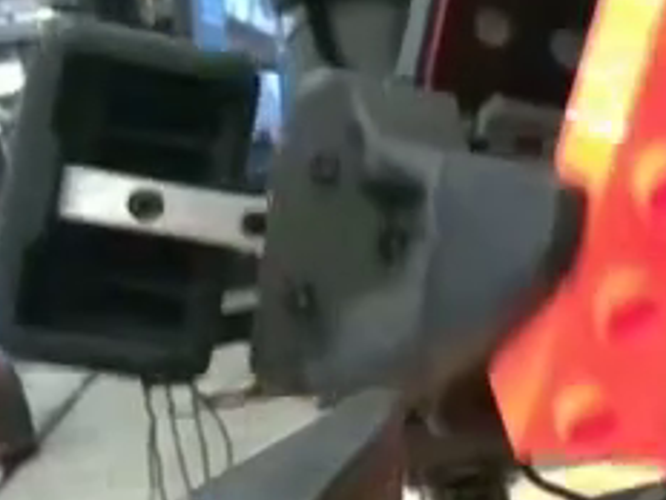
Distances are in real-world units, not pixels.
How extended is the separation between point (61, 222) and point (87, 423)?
4047mm

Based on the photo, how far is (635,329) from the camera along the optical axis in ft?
0.372

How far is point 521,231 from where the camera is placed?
119 millimetres

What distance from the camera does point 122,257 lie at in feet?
0.629

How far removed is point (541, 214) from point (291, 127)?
0.248 feet

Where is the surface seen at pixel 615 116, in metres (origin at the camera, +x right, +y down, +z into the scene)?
(0.034, -0.016, 0.108)

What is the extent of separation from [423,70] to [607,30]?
107 millimetres

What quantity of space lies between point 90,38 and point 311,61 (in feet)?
0.342

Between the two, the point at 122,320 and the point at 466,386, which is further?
the point at 122,320

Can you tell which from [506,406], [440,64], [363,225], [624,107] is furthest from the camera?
[440,64]

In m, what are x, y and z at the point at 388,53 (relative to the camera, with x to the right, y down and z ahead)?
(0.017, -0.057, 0.273)

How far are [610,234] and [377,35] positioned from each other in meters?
0.177

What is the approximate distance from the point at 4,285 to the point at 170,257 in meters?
0.030

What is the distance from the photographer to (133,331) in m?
0.187

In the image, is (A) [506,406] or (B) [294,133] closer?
(A) [506,406]

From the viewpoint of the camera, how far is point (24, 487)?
346.4 cm

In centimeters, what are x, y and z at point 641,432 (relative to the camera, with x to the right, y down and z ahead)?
(4.1, 2.5, 11.9)

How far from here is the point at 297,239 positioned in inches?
6.95

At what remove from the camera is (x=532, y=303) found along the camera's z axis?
0.390 feet

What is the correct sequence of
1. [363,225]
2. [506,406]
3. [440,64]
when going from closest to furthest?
[506,406]
[363,225]
[440,64]

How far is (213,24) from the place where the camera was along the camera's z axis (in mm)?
1147

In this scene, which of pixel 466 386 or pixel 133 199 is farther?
pixel 133 199

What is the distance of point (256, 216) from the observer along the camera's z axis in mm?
192
